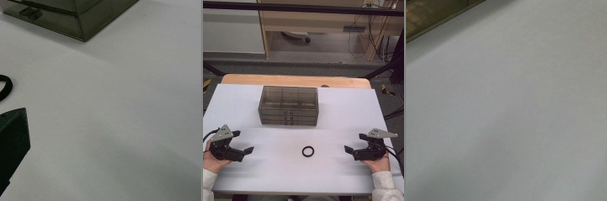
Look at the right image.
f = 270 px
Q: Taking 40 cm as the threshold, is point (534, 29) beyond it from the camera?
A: no
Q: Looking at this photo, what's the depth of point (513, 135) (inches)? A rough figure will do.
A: 7 in
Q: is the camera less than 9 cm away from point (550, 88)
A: no
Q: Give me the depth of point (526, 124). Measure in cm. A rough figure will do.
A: 17 cm
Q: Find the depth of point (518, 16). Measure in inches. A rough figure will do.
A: 9 in
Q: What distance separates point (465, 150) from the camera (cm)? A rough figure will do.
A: 15 cm
